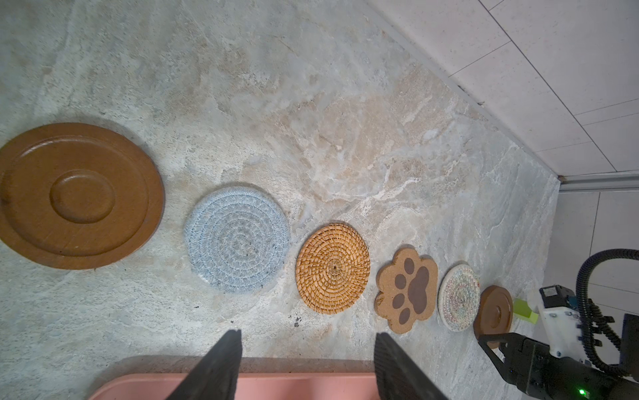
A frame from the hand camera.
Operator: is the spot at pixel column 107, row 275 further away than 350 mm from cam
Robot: No
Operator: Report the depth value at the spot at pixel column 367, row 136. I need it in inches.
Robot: Depth: 11.8 in.
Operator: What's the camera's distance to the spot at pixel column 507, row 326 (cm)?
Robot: The depth is 42.9 cm.
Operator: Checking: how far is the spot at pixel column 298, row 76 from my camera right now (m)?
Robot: Approximately 0.258 m.
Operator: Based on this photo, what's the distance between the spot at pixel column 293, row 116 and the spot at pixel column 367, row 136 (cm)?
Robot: Just about 10.6 cm.
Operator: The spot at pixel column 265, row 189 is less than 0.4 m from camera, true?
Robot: Yes
